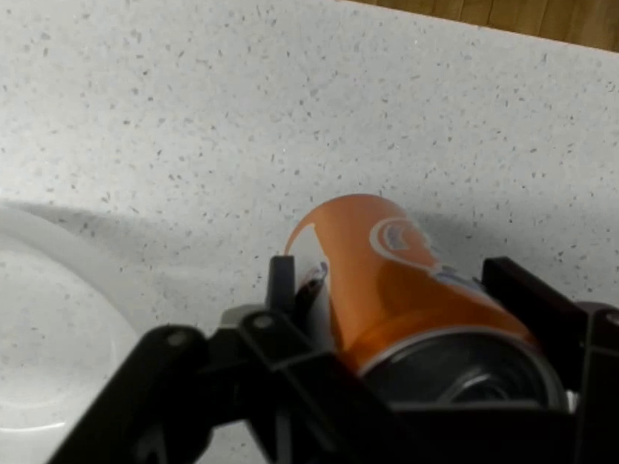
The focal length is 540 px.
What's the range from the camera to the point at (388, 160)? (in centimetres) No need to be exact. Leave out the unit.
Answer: 28
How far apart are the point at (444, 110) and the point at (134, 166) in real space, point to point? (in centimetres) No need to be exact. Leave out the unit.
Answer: 16
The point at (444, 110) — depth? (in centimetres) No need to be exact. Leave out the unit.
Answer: 28
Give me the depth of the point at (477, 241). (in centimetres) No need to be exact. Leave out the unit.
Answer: 30
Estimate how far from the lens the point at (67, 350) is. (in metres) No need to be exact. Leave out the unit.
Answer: 0.29
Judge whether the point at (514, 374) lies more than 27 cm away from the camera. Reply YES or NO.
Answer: NO.
